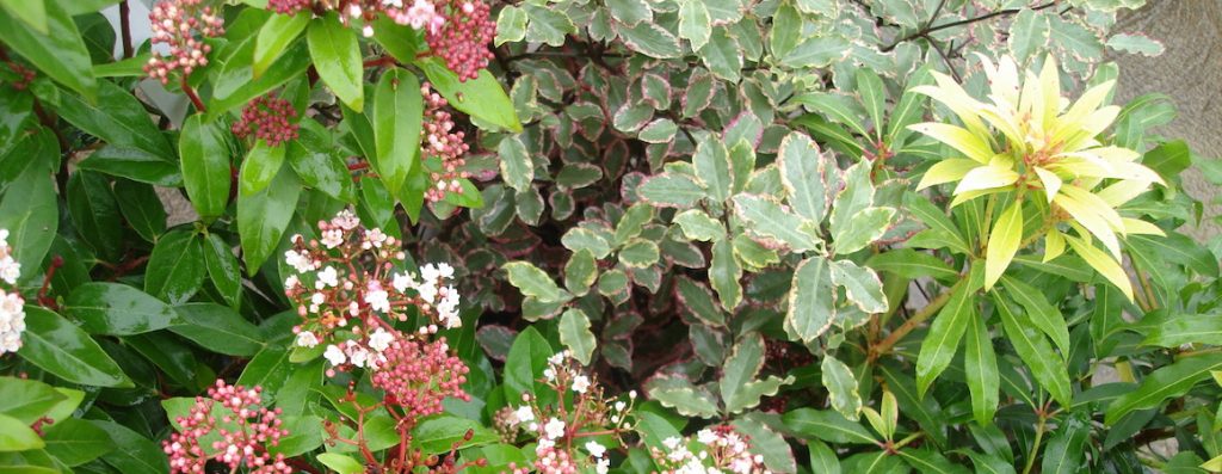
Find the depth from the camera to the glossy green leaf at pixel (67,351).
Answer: Approximately 22.2 in
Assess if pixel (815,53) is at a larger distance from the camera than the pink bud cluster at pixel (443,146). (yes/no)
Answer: Yes
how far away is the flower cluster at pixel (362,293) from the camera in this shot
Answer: Approximately 23.3 in
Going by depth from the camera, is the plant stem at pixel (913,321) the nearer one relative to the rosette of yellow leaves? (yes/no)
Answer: No
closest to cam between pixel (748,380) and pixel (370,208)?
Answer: Pixel (370,208)
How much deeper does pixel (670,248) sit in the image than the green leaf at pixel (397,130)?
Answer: Approximately 8.8 in
